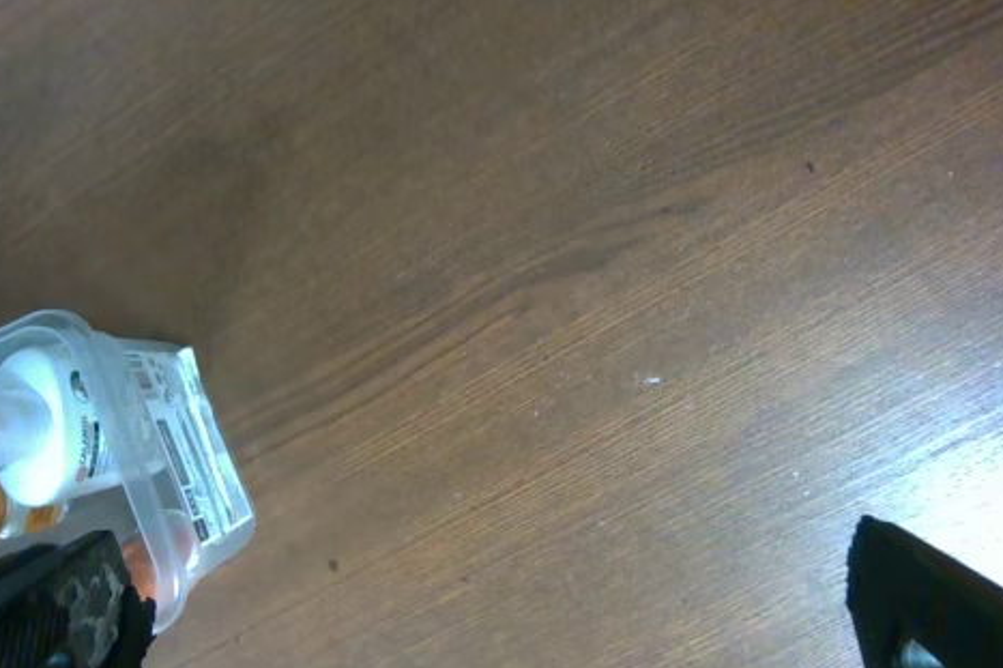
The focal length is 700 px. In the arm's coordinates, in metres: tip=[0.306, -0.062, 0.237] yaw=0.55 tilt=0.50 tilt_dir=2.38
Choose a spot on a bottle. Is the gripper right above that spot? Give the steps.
Bottle: at (9, 428)
Spot straight below the gripper: (531, 416)
Error right in the image ≈ -0.185 m
Error up in the image ≈ 0.001 m
Image right, in the arm's axes = (cos(yaw), sin(yaw)) = (cos(0.55), sin(0.55)) = (0.853, 0.523)
Image up, in the arm's axes = (-sin(yaw), cos(yaw)) = (-0.523, 0.853)
Move = error right * image right + error up * image up = -0.185 * (0.853, 0.523) + 0.001 * (-0.523, 0.853) = (-0.158, -0.096) m
New position = tip + move = (0.306, -0.062) + (-0.158, -0.096) = (0.148, -0.158) m
Length of the move = sqrt((-0.158)^2 + (-0.096)^2) = 0.185 m
Lined up (within 0.02 m)? 0.185 >= 0.02, so no
